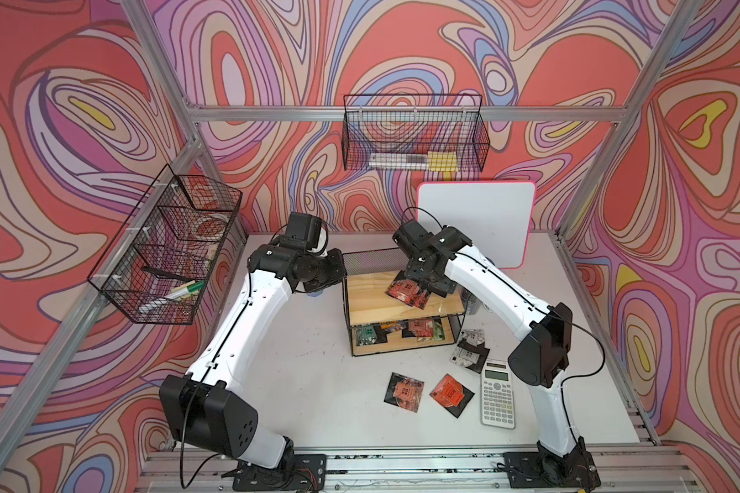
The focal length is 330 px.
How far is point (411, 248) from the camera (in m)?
0.674
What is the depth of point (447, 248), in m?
0.602
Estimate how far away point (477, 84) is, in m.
0.884
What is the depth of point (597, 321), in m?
1.047
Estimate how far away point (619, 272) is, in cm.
97.2
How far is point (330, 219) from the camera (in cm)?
121.5
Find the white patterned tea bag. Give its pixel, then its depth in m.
(470, 351), 0.922 m
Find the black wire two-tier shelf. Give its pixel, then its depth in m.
(378, 320), 0.822 m
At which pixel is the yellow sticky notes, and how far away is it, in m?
(437, 158), 0.924 m
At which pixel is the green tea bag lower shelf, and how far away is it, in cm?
(366, 334), 94.6 cm
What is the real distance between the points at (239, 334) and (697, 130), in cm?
97.7
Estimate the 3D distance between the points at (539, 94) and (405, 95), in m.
0.362
